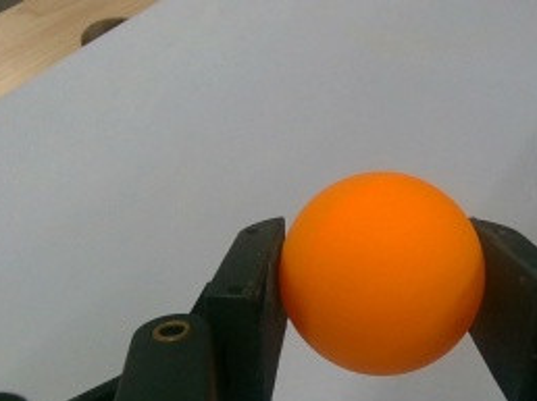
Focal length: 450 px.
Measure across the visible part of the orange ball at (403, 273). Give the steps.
Real span ≈ 4.1 cm
Edges: (279, 273), (483, 273)
Span in pixels = 483 - 279 = 204 px
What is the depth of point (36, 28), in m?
0.34
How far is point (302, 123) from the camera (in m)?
0.29
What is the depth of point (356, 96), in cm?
30.6
